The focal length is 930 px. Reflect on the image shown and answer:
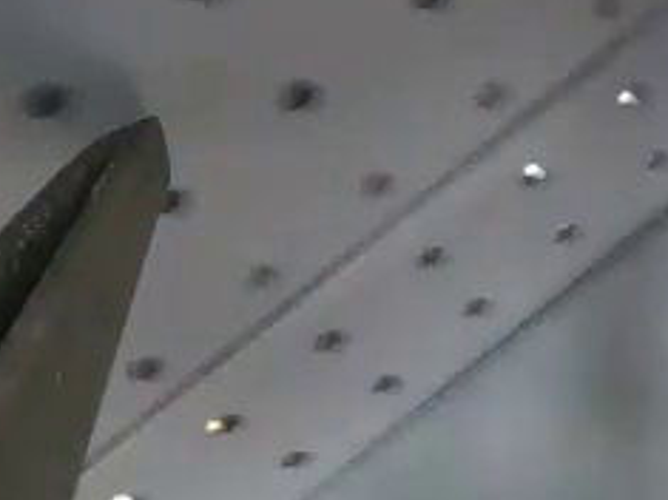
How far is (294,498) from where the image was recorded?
0.215 m

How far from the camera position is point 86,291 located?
10.3 cm

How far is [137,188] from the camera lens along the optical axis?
118 mm

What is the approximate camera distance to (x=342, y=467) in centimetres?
21.5
